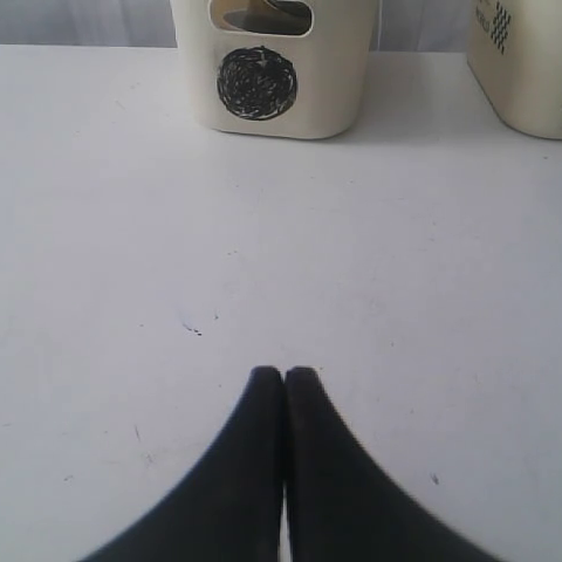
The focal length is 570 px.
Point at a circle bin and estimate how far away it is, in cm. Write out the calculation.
Position in the image: (275, 67)
Edge pixels: (185, 69), (364, 69)
Size in the image = 364 − 185 = 179 px
True size ≈ 14.8 cm
Distance from the camera = focal length × true size / size in the image = 570 × 14.8 / 179 = 47.1 cm
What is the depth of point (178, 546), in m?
0.061
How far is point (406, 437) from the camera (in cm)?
27.5
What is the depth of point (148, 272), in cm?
36.8
